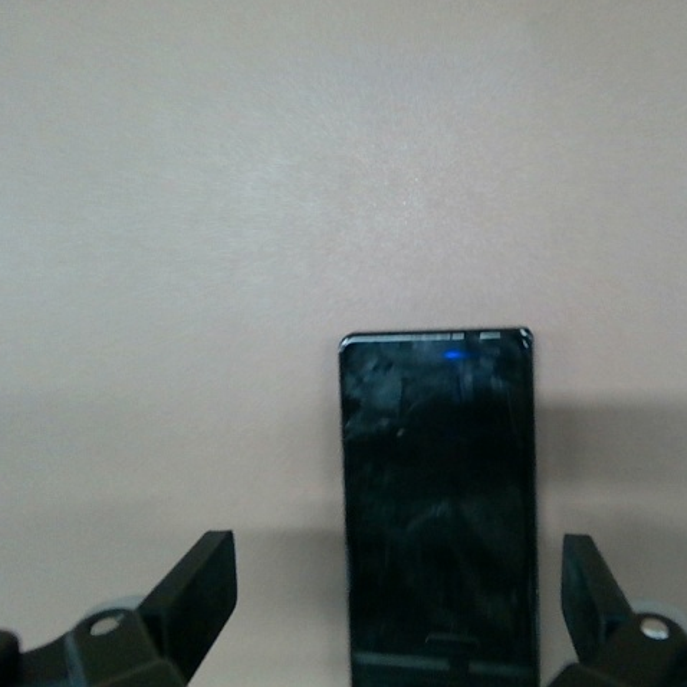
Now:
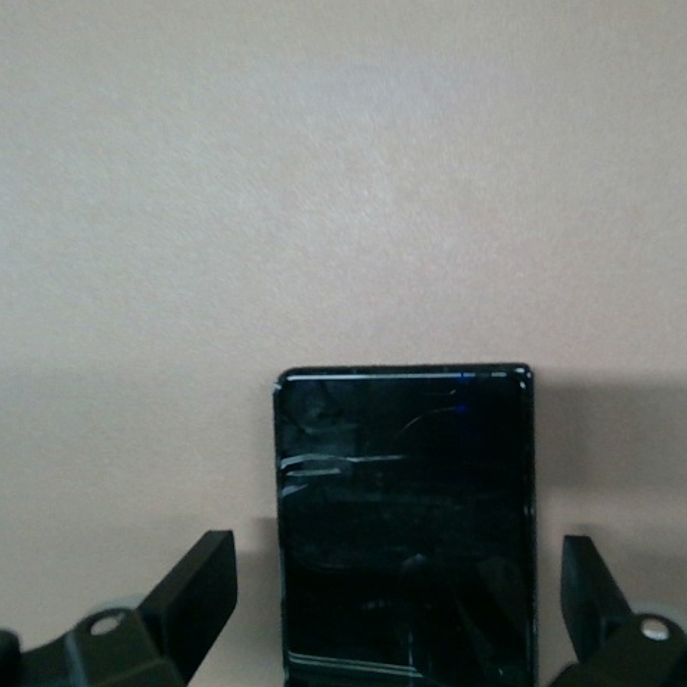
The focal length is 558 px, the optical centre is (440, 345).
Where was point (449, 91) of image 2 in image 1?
[466, 123]
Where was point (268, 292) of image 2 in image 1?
[328, 277]
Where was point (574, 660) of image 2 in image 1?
on the gripper
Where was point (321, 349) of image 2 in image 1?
[369, 321]
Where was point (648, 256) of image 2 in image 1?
[618, 247]
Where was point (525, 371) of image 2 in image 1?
[527, 333]
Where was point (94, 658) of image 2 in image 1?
on the gripper
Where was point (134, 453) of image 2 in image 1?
[222, 405]
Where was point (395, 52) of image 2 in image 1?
[425, 93]
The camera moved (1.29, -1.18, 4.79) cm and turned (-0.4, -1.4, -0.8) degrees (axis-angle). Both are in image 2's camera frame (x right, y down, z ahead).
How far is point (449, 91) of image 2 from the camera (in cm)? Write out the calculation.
Match in image 1: (466, 123)
Lens distortion: small
Without the rotation = (466, 123) rotated by (0.4, 1.4, 0.8) degrees = (483, 119)
Disparity in x = 483 - 449 = 34 px
Pixels from centre = 483 - 440 = 43 px
Depth = (focal length * move right - pixels from centre * move ahead) / disparity = (558 * 1.29 - 43 * 4.79) / 34 = (719.82 - 205.97) / 34 = 513.85 / 34 = 15.1 cm
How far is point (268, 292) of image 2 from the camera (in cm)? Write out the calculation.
Match in image 1: (328, 277)
Lens distortion: small
Without the rotation = (328, 277) rotated by (0.4, 1.4, 0.8) degrees = (343, 272)
Disparity in x = 343 - 268 = 75 px
Pixels from centre = 343 - 440 = -97 px
Depth = (focal length * move right - pixels from centre * move ahead) / disparity = (558 * 1.29 - (-97) * 4.79) / 75 = (719.82 - (-464.63)) / 75 = 1184.45 / 75 = 15.8 cm
